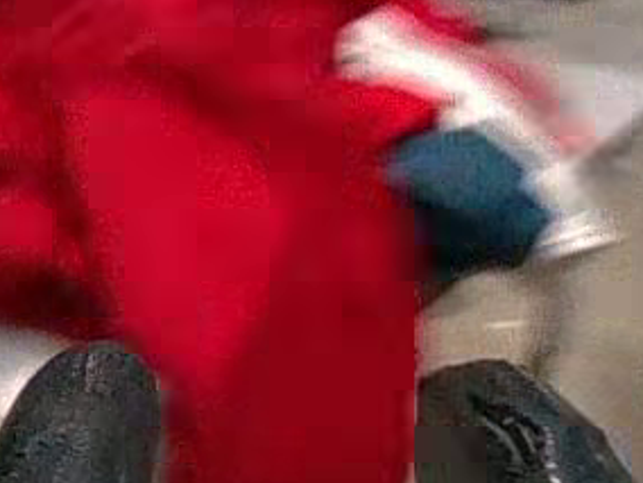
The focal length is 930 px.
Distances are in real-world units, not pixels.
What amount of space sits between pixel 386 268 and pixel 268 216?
7.5 cm

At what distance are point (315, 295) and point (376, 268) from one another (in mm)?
54

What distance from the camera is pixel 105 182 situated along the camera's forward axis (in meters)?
0.348

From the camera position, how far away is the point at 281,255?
35.9 cm

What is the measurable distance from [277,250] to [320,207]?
0.173ft

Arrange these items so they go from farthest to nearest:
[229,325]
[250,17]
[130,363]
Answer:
[250,17] > [229,325] > [130,363]

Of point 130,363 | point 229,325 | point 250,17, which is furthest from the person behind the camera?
point 250,17

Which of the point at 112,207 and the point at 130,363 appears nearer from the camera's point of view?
the point at 130,363

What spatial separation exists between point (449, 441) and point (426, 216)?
16.30 inches

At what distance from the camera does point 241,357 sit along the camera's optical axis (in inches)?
12.47

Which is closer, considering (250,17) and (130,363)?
(130,363)

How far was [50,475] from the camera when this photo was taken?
0.068m

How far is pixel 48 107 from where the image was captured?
391mm

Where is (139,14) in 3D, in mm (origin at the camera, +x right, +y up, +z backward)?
(-94, 115, -477)

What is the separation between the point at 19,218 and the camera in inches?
13.28

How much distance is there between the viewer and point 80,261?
1.051 feet

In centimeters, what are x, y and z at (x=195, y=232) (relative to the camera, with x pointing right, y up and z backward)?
(-4.8, 0.3, -34.8)

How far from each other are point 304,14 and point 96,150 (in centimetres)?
23.7

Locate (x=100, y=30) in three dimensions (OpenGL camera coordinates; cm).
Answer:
(-11.6, 11.0, -48.5)

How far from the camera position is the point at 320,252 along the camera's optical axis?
1.270 ft

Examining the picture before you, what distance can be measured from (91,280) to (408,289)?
0.169 m

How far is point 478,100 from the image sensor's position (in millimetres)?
646
